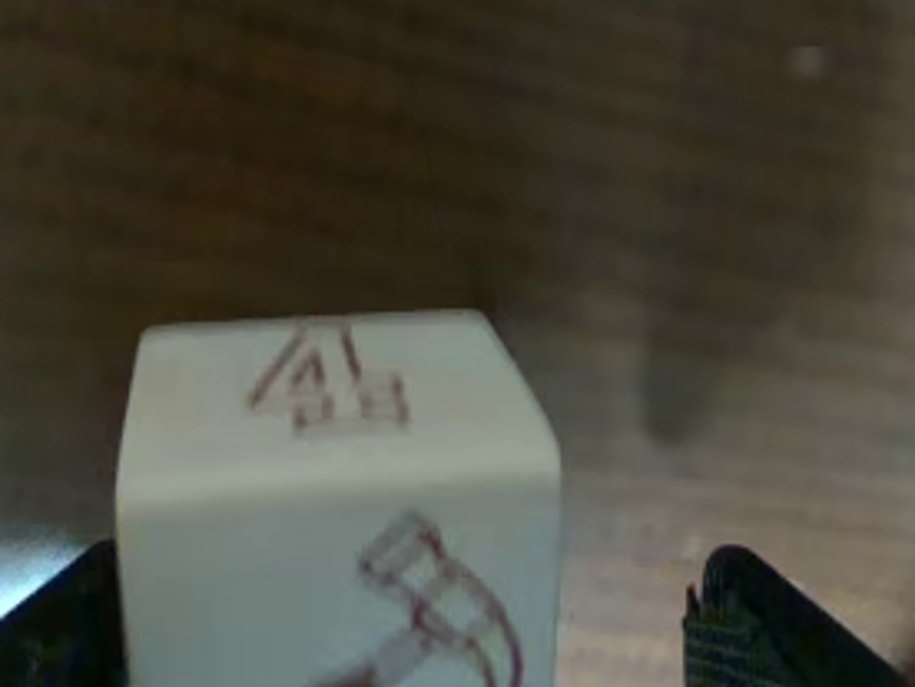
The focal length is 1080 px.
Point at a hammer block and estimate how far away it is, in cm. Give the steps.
Pixel: (336, 522)
Edge pixels: (121, 568), (559, 559)
Size in pixels = √((559 - 121)² + (568 - 559)²) = 438 px
True size ≈ 3.0 cm
Depth = focal length · true size / size in pixels = 1080 · 3.0 / 438 = 7.4 cm
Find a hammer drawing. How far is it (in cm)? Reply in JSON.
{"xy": [462, 628], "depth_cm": 7.5}
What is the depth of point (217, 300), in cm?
9.7
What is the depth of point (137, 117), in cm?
9.1
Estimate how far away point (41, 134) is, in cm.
9.0
